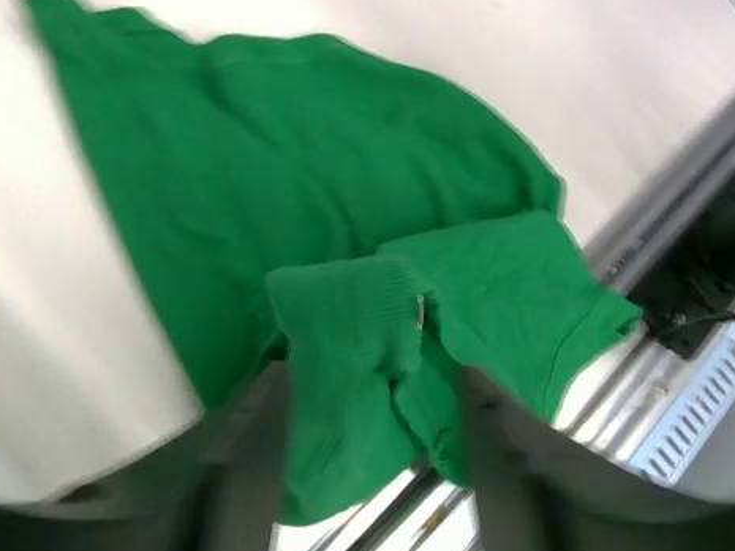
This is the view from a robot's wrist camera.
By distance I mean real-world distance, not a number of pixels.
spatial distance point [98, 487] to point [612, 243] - 452 mm
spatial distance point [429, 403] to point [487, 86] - 254 mm
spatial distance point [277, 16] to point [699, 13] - 402 mm
